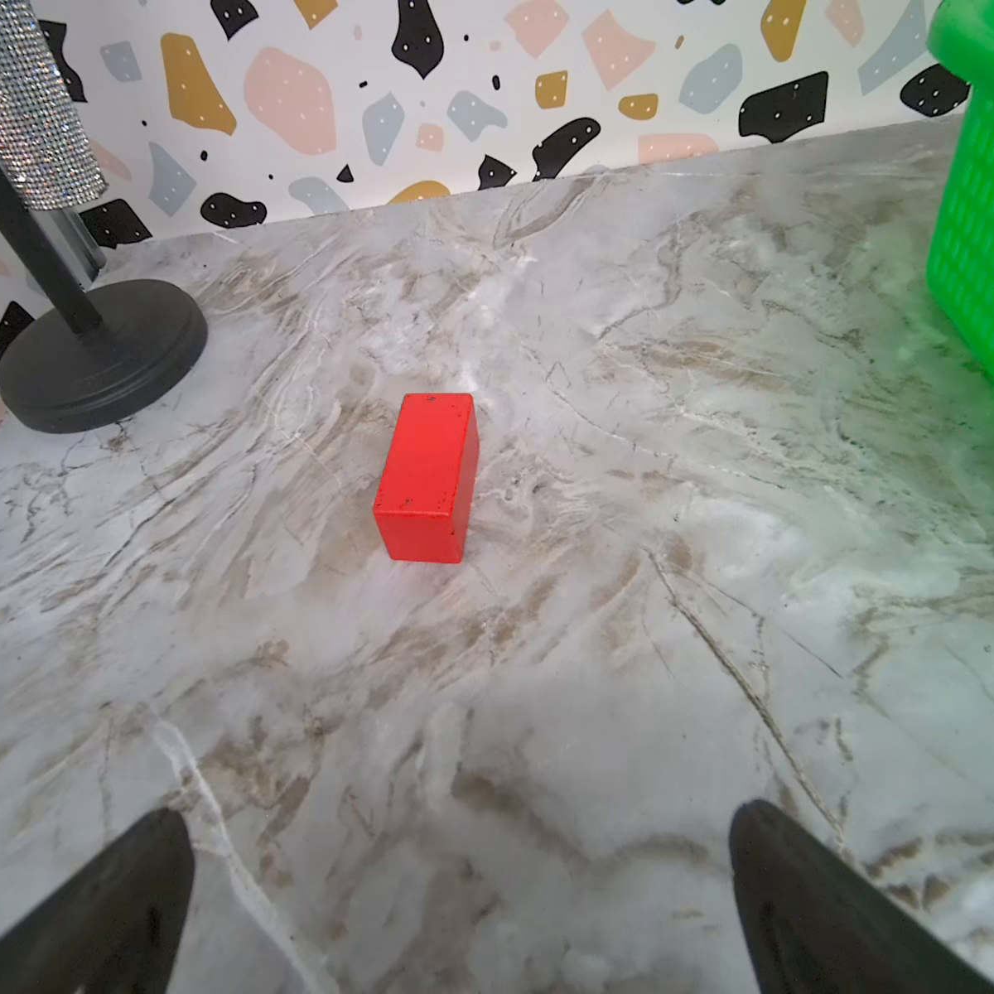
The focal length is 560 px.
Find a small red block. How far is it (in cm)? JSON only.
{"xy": [431, 464], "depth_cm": 20.0}
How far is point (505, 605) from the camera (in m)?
0.196
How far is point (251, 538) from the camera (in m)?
0.230
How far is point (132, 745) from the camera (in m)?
0.185
